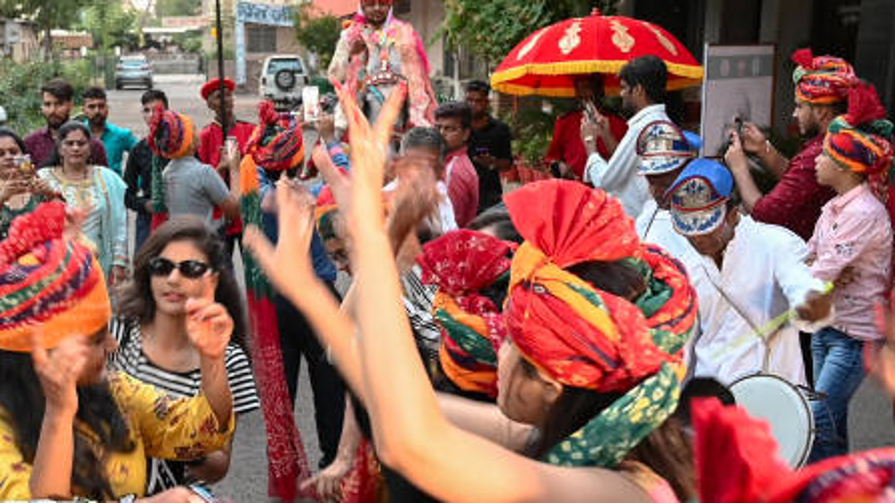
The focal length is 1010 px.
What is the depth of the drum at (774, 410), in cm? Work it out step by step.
Edges: (736, 379), (807, 462)
Physical size ≈ 32.5 cm
Apparent size = sqrt((807 - 736)^2 + (462 - 379)^2) = 109 px
Depth = focal length * physical size / apparent size = 1010 * 32.5 / 109 = 301.1 cm
